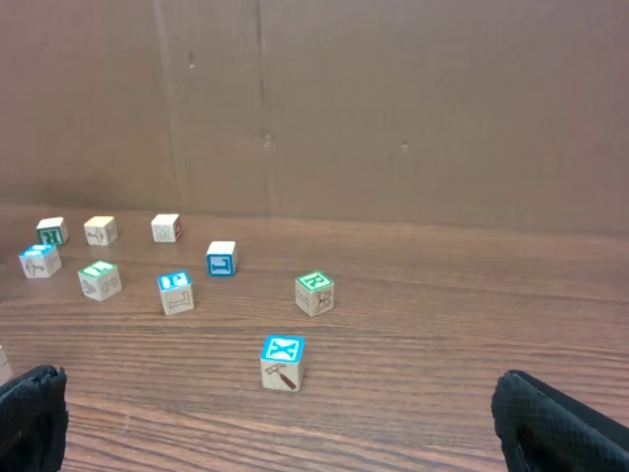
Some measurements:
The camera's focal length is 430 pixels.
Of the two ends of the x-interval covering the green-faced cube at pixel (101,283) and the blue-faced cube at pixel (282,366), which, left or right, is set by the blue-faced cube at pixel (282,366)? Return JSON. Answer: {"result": "right"}
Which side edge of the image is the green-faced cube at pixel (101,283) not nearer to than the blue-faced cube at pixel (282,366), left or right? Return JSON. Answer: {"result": "right"}
